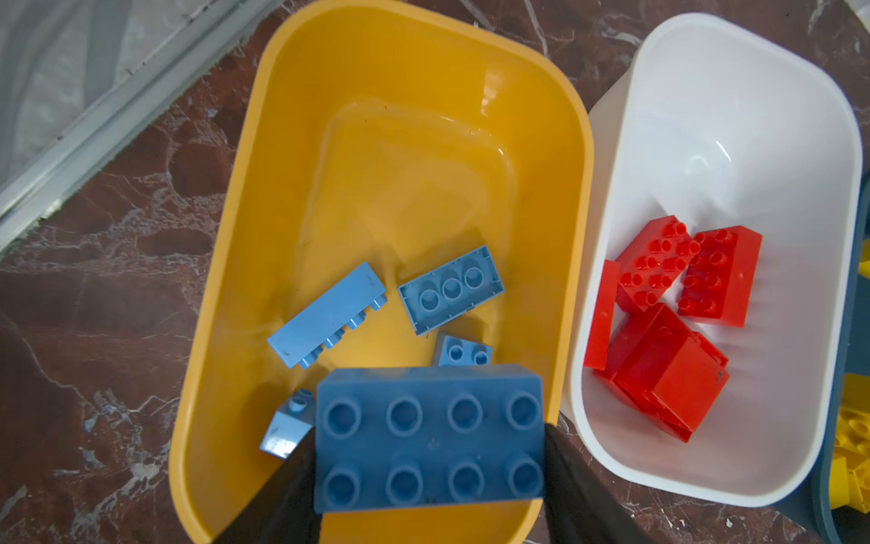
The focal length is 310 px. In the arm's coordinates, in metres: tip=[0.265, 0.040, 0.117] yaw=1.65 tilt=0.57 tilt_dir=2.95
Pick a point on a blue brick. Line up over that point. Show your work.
Blue brick: pixel (430, 435)
Where the gripper would land: (430, 447)
Offset right in the image ~ -0.002 m
Offset up in the image ~ 0.009 m
Image right, in the arm's axes = (cos(yaw), sin(yaw)) = (cos(1.65), sin(1.65)) = (-0.079, 0.997)
Image up, in the arm's axes = (-sin(yaw), cos(yaw)) = (-0.997, -0.079)
Move = offset right * image right + offset up * image up = -0.002 * (-0.079, 0.997) + 0.009 * (-0.997, -0.079) = (-0.009, -0.003) m
Target = tip + move = (0.265, 0.040) + (-0.009, -0.003) = (0.256, 0.037) m
Distance to move = sqrt((-0.009)**2 + (-0.003)**2) = 0.009 m
Lined up already (within 0.02 m)? 0.009 < 0.02, so yes
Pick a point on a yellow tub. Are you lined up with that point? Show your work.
Yellow tub: pixel (415, 146)
Where the gripper would land: (430, 447)
Offset right in the image ~ 0.008 m (measured parallel to the ground, though from here the point appears left of the landing spot)
Offset up in the image ~ 0.138 m
Image right, in the arm's axes = (cos(yaw), sin(yaw)) = (cos(1.65), sin(1.65)) = (-0.079, 0.997)
Image up, in the arm's axes = (-sin(yaw), cos(yaw)) = (-0.997, -0.079)
Move = offset right * image right + offset up * image up = 0.008 * (-0.079, 0.997) + 0.138 * (-0.997, -0.079) = (-0.138, -0.003) m
Target = tip + move = (0.265, 0.040) + (-0.138, -0.003) = (0.127, 0.037) m
Distance to move = sqrt((-0.138)**2 + (-0.003)**2) = 0.138 m
Lined up (within 0.02 m)? 0.138 >= 0.02, so no
